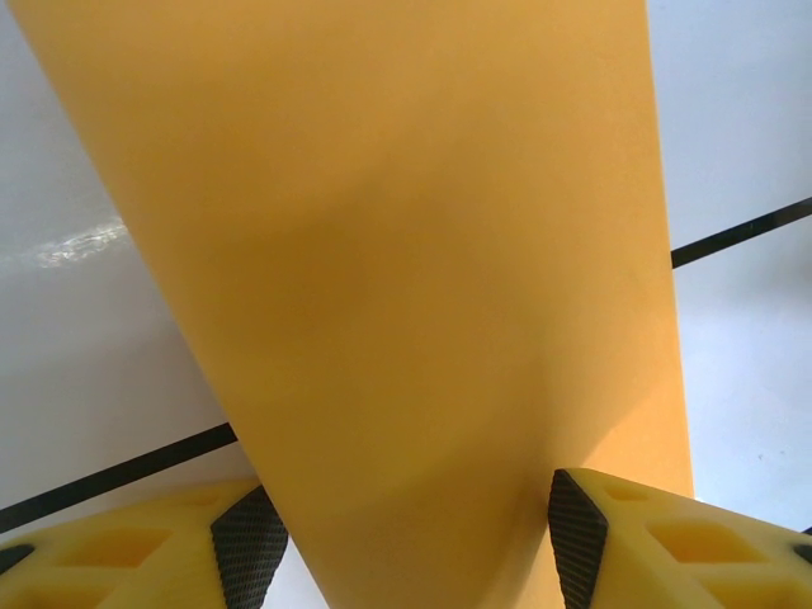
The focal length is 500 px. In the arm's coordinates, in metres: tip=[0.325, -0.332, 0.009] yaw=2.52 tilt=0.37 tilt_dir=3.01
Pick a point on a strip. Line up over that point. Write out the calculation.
Strip: pixel (182, 451)
Going straight down, the gripper lands at: (411, 490)
Offset right in the picture ≈ -0.038 m
Offset up in the picture ≈ 0.013 m
Picture right, in the arm's axes = (cos(yaw), sin(yaw)) = (cos(2.52), sin(2.52)) = (-0.813, 0.582)
Picture up, in the arm's axes = (-sin(yaw), cos(yaw)) = (-0.582, -0.813)
Move = offset right · picture right + offset up · picture up = -0.038 · (-0.813, 0.582) + 0.013 · (-0.582, -0.813) = (0.023, -0.033) m
New position = tip + move = (0.325, -0.332) + (0.023, -0.033) = (0.348, -0.365) m
Length of the move = √(0.023² + (-0.033)²) = 0.040 m
Already lined up (within 0.02 m)? 0.040 ≥ 0.02, so no
